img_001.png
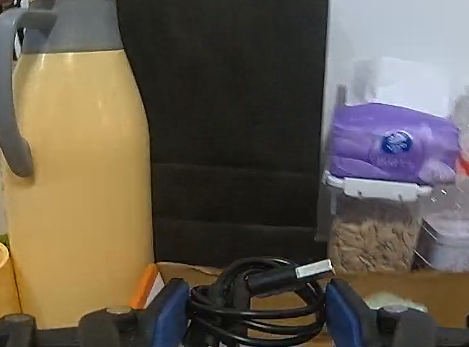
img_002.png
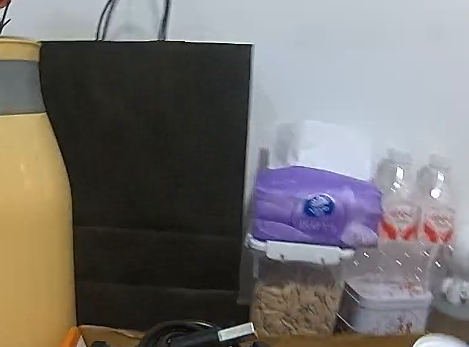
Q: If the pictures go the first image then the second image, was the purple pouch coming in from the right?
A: Yes
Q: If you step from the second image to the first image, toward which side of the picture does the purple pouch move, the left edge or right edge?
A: Right edge
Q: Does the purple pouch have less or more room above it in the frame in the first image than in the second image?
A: Less
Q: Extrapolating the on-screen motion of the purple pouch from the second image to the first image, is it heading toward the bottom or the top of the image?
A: The top
